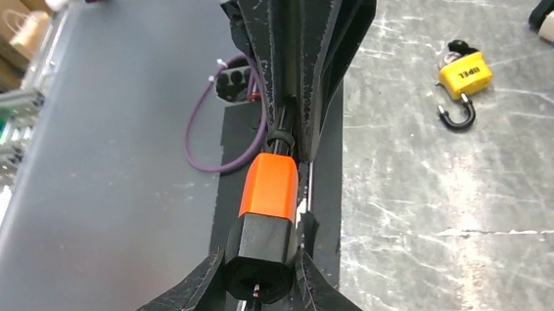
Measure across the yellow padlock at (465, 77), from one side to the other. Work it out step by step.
True size: about 4.3 cm
Edge pixels: (456, 59), (473, 93)
Size in pixels = sqrt((473 - 456)^2 + (93 - 59)^2) = 38 px
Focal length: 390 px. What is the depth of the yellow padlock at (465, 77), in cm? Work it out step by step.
Depth = focal length * true size / size in pixels = 390 * 4.3 / 38 = 44.1 cm
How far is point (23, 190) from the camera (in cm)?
62.0
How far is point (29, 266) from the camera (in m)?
0.550
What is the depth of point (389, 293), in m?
0.389
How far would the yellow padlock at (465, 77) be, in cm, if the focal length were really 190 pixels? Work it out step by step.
Depth = focal length * true size / size in pixels = 190 * 4.3 / 38 = 21.5 cm
